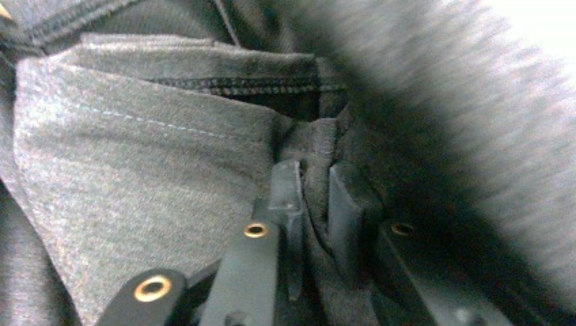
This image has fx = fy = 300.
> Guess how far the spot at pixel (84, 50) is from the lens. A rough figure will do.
0.09 m
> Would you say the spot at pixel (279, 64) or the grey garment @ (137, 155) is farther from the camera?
the spot at pixel (279, 64)
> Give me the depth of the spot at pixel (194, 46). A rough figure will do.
0.10 m
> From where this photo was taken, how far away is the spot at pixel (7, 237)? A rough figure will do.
0.12 m
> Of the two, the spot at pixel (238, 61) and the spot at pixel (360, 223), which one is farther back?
the spot at pixel (238, 61)
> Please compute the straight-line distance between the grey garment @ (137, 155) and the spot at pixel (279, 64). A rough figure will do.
0.06 m
